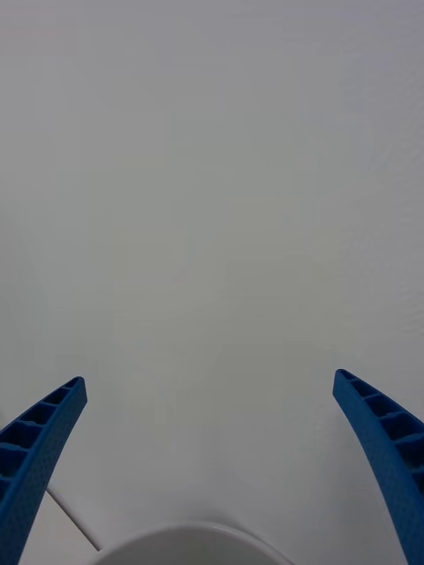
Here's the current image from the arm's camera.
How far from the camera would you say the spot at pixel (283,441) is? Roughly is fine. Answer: 22 centimeters, roughly.
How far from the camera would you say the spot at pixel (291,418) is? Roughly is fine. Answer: 22 centimeters, roughly.
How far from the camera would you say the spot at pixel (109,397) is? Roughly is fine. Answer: 35 centimeters, roughly.
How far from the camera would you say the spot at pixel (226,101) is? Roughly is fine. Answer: 21 centimeters, roughly.
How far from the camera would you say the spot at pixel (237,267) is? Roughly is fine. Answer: 22 centimeters, roughly.
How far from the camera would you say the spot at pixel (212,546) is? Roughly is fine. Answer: 27 centimeters, roughly.
